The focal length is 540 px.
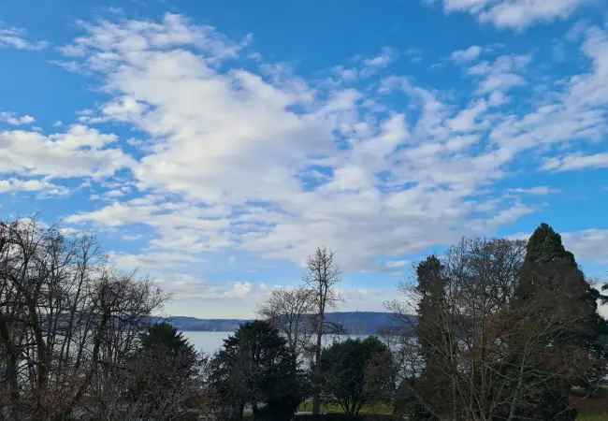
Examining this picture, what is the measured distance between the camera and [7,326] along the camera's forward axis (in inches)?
733

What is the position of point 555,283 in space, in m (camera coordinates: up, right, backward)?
(-3.82, 13.06, -28.33)

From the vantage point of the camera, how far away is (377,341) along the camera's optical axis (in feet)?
135

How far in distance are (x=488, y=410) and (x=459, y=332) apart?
3748 millimetres

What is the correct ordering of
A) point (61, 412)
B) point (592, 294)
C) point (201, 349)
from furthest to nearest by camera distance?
point (592, 294)
point (201, 349)
point (61, 412)

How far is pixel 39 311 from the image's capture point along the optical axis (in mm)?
25266

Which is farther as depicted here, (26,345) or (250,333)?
(250,333)

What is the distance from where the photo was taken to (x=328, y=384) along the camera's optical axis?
38406 mm

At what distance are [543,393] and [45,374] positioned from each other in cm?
2138

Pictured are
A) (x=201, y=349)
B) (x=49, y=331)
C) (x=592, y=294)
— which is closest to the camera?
(x=49, y=331)

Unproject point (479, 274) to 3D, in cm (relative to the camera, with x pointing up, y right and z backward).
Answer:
(-306, 837, -2602)

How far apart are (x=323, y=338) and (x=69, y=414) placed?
28100mm

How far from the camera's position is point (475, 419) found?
22.9 meters

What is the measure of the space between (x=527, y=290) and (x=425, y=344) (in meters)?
5.99

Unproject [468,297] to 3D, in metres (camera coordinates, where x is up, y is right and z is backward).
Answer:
(-3.97, 7.44, -24.70)

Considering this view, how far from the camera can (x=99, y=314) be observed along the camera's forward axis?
1040 inches

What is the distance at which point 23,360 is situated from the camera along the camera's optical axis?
65.9ft

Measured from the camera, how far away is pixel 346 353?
39.6 metres

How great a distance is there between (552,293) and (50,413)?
69.4 ft

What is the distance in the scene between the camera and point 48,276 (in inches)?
983

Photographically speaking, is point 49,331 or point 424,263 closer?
point 49,331

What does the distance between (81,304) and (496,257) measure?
22.2 metres

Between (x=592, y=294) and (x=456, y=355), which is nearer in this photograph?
(x=456, y=355)
